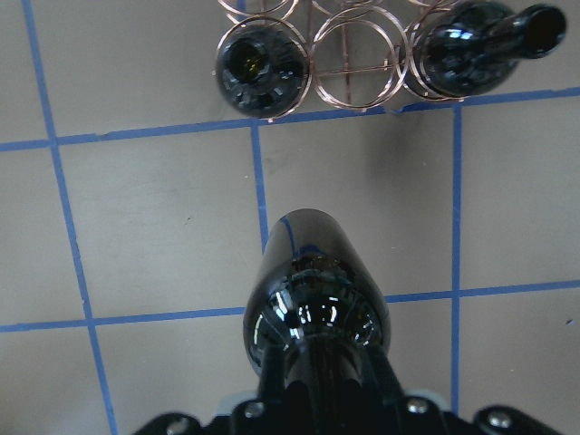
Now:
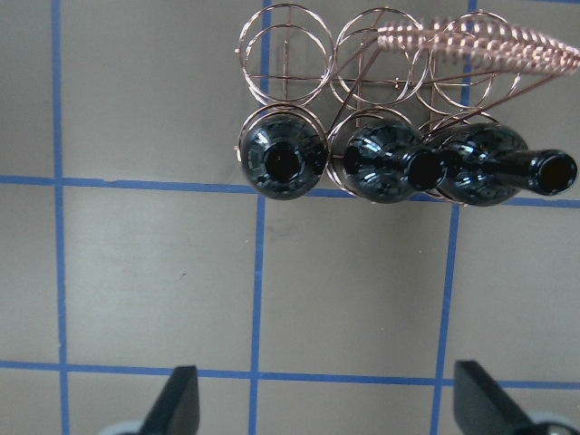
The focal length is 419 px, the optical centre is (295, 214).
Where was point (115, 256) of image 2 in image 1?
[120, 208]
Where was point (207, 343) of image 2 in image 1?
[223, 282]
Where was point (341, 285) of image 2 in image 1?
[347, 209]
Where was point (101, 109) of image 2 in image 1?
[80, 61]
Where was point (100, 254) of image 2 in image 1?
[105, 208]
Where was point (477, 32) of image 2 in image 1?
out of view
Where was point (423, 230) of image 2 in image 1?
[425, 142]
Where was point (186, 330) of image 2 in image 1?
[200, 272]
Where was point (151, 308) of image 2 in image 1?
[164, 255]
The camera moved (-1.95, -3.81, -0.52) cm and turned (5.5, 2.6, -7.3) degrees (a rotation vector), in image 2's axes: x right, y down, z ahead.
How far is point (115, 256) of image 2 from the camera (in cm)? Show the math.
In image 1: (120, 208)
Lens distortion: small
Without the rotation = (120, 208) rotated by (-5.5, -2.6, 7.3) degrees = (97, 225)
Parallax in y = 225 - 256 = -31 px
Pixels from centre = 225 - 214 = 11 px
Depth = (focal length · move down - pixels from centre · move ahead) / parallax = (419 · (-3.81) - 11 · (-0.52)) / (-31) = (-1596.39 - (-5.72)) / (-31) = -1590.67 / (-31) = 51.3 cm
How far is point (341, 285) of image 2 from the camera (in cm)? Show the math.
In image 1: (347, 209)
Lens distortion: small
Without the rotation = (347, 209) rotated by (-5.5, -2.6, 7.3) degrees = (326, 255)
Parallax in y = 255 - 285 = -30 px
Pixels from centre = 255 - 214 = 41 px
Depth = (focal length · move down - pixels from centre · move ahead) / parallax = (419 · (-3.81) - 41 · (-0.52)) / (-30) = (-1596.39 - (-21.32)) / (-30) = -1575.07 / (-30) = 52.5 cm
